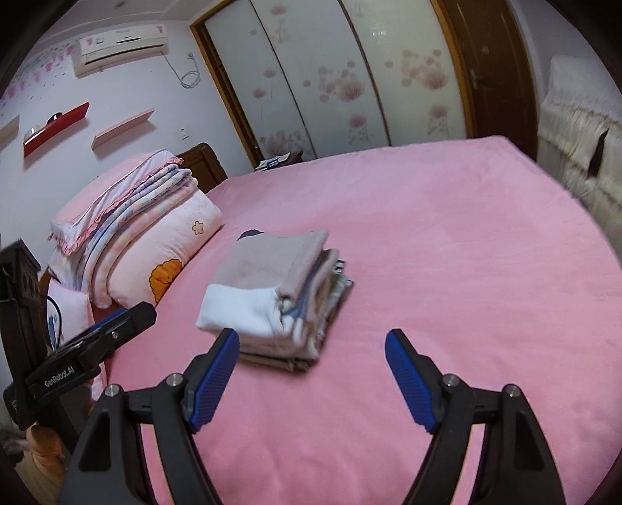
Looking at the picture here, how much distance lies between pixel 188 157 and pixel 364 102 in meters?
1.463

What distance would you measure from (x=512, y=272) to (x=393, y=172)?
2.314ft

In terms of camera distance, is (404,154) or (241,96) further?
(241,96)

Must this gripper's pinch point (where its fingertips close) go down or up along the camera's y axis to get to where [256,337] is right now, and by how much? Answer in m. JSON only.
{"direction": "down", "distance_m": 0.073}

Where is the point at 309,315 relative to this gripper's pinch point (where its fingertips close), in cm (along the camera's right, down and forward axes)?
(-0.6, 3.9, 24.2)

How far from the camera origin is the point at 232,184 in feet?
5.300

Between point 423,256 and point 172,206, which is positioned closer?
point 423,256

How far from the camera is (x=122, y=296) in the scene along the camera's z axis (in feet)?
2.095

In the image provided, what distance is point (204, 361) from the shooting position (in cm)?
8.8

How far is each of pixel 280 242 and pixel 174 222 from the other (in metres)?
0.627

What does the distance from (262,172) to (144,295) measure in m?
1.239

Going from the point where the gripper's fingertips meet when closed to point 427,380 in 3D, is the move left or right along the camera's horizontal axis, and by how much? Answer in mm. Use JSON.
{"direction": "right", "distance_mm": 43}

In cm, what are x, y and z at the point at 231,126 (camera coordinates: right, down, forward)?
(-82.2, -143.5, 201.2)

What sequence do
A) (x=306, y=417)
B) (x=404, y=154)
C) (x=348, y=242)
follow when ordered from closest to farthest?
(x=306, y=417) → (x=348, y=242) → (x=404, y=154)

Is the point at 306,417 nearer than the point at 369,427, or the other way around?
the point at 369,427

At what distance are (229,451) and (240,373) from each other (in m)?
0.172

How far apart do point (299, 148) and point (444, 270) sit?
2.058 m

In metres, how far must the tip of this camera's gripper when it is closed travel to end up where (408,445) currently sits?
0.273

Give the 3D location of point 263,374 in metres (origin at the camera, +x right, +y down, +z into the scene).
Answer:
(-0.097, 0.210, 0.430)

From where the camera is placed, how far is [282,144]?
2129 millimetres

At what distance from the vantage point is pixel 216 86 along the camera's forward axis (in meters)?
1.727

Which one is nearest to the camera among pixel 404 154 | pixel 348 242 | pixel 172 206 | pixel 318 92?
pixel 348 242

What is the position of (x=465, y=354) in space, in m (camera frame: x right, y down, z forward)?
(0.249, 0.141, 0.311)

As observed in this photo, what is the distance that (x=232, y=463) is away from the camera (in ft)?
0.959

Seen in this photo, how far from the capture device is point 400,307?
1.436 feet

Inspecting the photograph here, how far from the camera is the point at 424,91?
1337 millimetres

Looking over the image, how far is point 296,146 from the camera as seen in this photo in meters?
2.099
